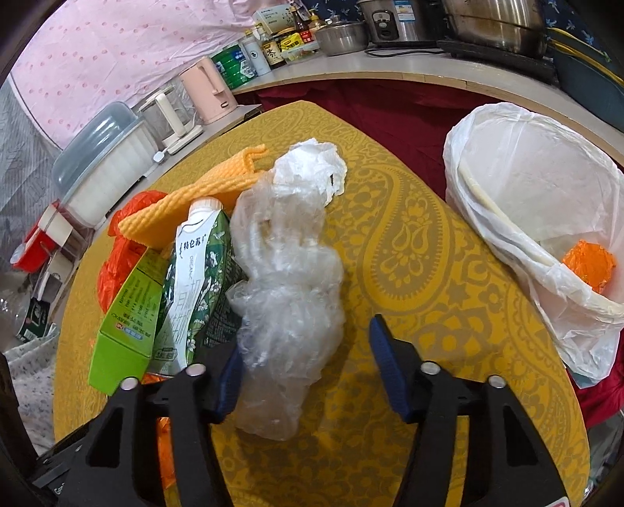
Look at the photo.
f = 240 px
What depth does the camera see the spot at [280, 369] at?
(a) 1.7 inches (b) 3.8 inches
(b)
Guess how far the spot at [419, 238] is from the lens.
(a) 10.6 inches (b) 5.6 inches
(b)
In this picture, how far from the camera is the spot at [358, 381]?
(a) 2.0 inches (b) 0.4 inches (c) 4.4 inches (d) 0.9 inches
(c)
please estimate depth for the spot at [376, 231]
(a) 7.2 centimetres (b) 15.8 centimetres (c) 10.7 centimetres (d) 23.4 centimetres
(b)
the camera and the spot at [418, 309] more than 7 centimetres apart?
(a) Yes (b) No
(a)
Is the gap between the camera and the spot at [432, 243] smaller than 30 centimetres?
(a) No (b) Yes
(b)
